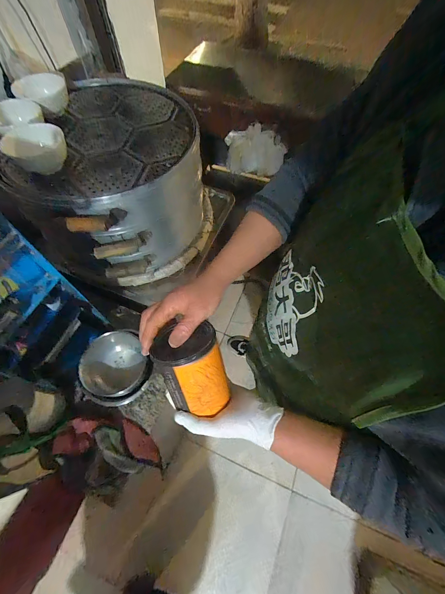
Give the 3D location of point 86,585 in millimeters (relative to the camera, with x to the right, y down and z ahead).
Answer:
(-585, 1236, 1073)

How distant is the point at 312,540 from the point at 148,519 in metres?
0.78

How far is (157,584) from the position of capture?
1.06 m

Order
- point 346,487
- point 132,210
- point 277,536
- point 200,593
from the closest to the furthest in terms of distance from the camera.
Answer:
point 346,487
point 132,210
point 200,593
point 277,536

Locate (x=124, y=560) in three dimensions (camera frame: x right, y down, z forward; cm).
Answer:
(-44.3, 118.5, 112.6)

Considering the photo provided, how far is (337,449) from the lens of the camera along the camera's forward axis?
1.153ft

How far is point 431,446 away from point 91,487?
2.232ft

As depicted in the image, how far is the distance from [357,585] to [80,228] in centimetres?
174.3

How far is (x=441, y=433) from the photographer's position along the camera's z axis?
0.658 feet

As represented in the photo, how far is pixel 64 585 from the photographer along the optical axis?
1076 millimetres

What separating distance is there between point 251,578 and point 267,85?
2.32 metres

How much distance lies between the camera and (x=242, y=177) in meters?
1.69

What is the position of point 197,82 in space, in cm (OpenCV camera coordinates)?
(-14.1, -122.1, 142.5)

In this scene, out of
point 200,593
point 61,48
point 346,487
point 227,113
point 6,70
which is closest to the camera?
point 346,487

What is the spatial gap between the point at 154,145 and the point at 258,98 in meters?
0.90

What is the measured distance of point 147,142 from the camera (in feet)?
2.30

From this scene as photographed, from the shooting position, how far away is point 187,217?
83.5 cm

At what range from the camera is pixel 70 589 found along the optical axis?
1.07m

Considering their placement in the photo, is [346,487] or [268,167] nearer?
[346,487]

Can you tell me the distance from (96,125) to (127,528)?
166.3 centimetres

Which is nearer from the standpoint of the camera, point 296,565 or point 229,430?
point 229,430

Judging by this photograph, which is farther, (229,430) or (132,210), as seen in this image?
(132,210)

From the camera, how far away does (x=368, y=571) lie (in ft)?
3.52
